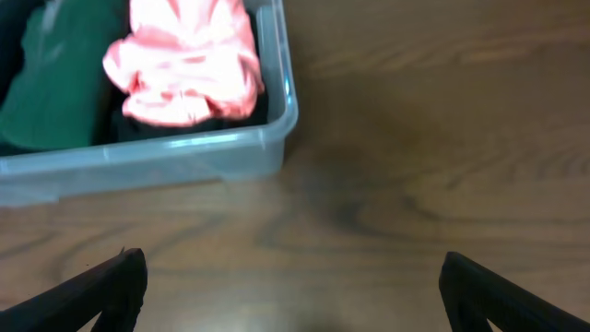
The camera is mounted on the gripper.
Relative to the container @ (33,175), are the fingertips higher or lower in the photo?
Lower.
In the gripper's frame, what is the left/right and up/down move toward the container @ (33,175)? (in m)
0.22 left / 0.04 down
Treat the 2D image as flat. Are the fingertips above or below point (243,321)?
Above.
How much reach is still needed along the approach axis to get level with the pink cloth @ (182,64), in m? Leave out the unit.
0.19
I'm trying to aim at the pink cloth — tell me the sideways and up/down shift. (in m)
0.09 left / 0.04 up
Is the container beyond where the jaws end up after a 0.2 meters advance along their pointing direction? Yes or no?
No.
